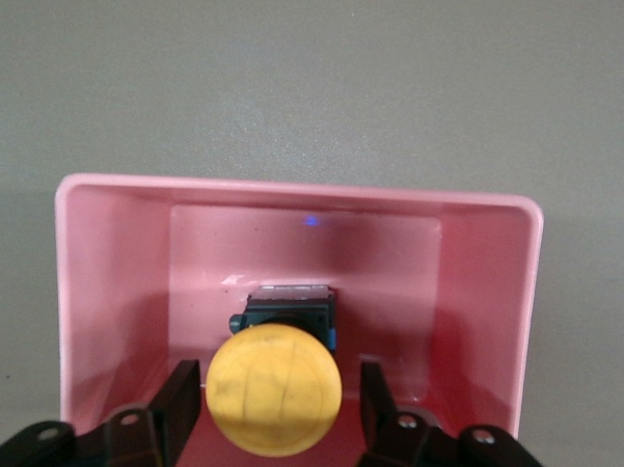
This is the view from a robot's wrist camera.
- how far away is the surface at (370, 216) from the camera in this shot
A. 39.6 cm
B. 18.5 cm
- B.
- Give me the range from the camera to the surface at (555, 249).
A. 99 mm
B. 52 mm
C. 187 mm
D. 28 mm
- C.
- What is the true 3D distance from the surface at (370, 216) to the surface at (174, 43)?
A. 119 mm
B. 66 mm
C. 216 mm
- A.
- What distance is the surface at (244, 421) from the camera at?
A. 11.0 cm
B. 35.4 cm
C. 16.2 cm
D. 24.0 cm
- A.
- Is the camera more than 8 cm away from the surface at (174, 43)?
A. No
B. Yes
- B.
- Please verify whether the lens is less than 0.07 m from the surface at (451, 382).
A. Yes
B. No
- B.
